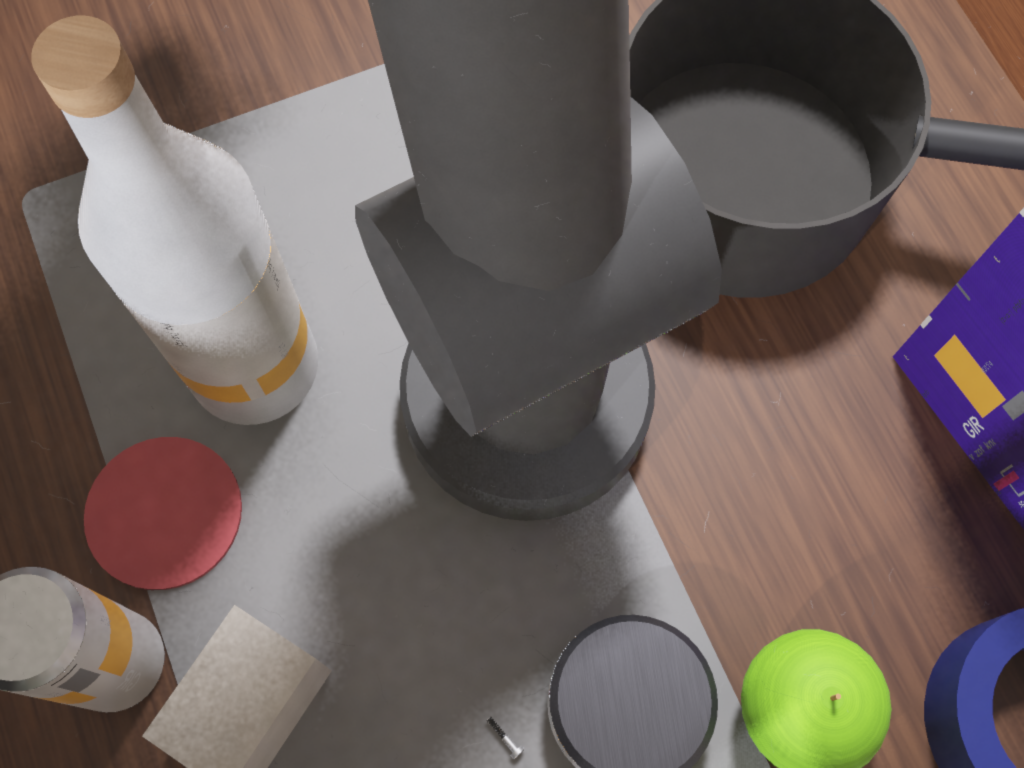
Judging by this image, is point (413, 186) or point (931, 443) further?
point (931, 443)

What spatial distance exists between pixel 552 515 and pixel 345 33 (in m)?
0.347

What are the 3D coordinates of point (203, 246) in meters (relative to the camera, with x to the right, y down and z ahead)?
(-0.128, -0.057, 0.487)

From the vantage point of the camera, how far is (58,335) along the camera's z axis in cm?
69.0

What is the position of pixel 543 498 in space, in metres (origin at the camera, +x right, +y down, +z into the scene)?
(0.017, 0.061, 0.622)

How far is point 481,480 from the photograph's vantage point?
625 mm

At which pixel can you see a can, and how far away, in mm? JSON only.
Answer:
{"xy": [632, 696], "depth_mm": 588}

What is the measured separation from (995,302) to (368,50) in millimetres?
416

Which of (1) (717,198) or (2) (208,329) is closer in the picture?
(2) (208,329)

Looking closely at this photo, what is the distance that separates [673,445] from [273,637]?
246mm

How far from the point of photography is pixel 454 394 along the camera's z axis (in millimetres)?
481

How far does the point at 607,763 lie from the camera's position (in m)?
0.578

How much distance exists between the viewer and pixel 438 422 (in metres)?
0.635

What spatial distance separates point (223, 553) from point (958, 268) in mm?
462

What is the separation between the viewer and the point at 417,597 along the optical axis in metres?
0.639

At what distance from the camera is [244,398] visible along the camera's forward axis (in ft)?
2.062

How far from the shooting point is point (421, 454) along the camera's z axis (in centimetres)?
63.3

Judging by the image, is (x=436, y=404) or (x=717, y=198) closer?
(x=436, y=404)
